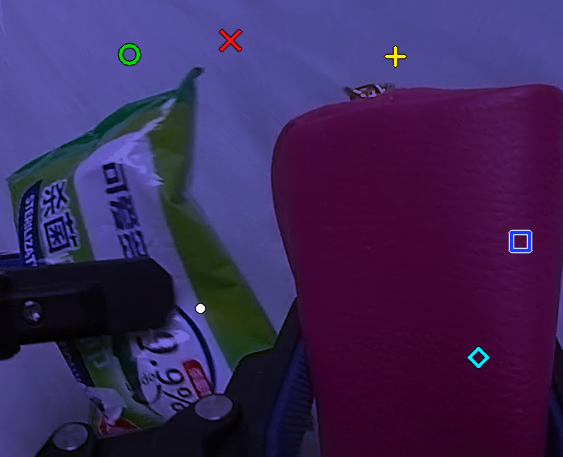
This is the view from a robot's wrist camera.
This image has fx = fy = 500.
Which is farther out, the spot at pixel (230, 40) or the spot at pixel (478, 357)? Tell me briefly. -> The spot at pixel (230, 40), by depth.
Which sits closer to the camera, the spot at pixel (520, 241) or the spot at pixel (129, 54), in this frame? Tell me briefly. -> The spot at pixel (520, 241).
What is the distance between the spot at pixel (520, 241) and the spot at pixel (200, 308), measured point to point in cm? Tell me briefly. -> Estimated: 8.9 centimeters.
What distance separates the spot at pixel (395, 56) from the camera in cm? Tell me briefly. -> The spot at pixel (395, 56) sits about 18.0 centimeters away.
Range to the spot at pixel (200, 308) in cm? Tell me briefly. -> Depth: 13.3 centimeters.
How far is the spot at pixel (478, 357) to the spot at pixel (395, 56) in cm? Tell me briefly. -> Just about 13.9 centimeters.
